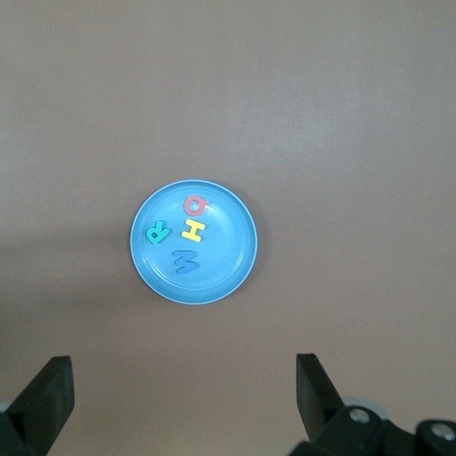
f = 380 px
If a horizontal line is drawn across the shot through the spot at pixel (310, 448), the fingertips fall above it.
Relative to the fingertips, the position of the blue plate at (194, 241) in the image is higher.
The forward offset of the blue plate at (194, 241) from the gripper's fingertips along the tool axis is 17.6 in.
